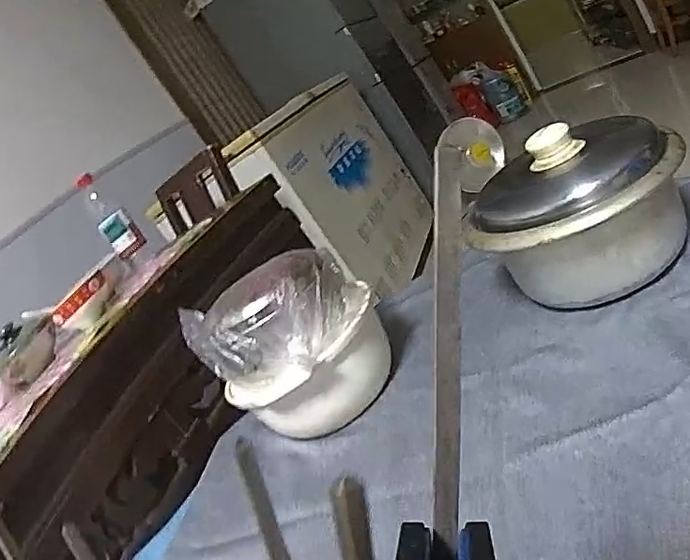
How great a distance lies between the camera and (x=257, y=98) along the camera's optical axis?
3.06 metres

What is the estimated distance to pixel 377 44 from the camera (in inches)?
119.76

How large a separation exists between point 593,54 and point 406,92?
2.27 m

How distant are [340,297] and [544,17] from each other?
15.617 feet

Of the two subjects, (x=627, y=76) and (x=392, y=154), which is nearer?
(x=392, y=154)

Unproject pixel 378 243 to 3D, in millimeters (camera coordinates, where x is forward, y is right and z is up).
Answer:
(2208, 127, 140)

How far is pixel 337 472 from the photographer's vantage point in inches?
19.21

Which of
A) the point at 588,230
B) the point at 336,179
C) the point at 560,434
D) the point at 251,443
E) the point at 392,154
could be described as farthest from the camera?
the point at 392,154

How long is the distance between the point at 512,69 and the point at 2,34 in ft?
11.56

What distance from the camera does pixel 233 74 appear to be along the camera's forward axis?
9.731 feet

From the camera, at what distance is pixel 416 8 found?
4.28 m

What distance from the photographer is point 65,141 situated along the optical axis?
1961mm

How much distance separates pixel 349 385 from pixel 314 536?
0.490 ft

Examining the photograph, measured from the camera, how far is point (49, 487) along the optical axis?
522 mm

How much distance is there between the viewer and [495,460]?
0.39 meters

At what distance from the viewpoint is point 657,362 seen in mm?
364

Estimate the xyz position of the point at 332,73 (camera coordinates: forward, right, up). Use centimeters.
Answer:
(288.2, -9.1, 108.1)

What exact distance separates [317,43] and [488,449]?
2.79 meters

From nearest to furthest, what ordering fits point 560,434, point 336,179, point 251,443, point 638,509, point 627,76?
point 638,509, point 560,434, point 251,443, point 336,179, point 627,76

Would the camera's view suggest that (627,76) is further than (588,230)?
Yes

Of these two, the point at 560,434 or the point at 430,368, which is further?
the point at 430,368

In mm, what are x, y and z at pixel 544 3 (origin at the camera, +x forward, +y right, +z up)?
(4313, 1568, 2436)

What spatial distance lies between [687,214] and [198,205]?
132.6cm
